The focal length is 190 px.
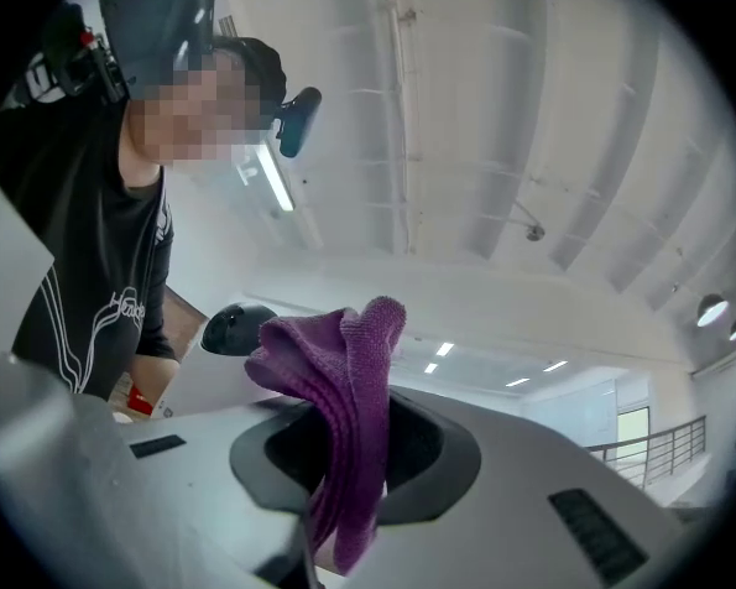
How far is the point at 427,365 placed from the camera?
5.969 metres

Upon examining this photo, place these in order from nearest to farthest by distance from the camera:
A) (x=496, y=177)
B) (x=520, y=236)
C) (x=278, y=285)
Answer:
(x=496, y=177) < (x=520, y=236) < (x=278, y=285)

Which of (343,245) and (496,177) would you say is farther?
(343,245)

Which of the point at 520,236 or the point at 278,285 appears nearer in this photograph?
the point at 520,236

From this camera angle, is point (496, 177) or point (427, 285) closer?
point (496, 177)

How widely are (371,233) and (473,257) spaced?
168.0cm

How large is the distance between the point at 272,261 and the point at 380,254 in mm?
2154

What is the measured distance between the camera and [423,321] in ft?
8.301

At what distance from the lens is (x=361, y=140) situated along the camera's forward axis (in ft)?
5.812

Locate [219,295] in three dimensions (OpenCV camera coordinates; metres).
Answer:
(-2.776, 0.009, 2.930)

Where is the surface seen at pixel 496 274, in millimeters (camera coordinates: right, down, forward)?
(2066, -328, 2677)

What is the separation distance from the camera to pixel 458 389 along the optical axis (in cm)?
581.9

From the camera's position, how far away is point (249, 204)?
8.801ft

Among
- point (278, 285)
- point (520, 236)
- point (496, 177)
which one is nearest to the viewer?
point (496, 177)

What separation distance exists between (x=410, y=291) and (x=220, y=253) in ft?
10.956

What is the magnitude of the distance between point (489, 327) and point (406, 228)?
182.3cm

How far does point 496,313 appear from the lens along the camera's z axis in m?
2.396

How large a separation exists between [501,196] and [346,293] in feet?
8.357

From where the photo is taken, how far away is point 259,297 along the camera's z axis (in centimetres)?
309.7

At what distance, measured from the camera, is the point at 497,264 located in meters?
2.711

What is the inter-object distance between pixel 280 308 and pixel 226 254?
1493mm

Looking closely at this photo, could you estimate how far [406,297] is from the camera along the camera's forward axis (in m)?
2.720

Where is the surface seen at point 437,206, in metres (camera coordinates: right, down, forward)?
(0.926, -1.174, 2.283)
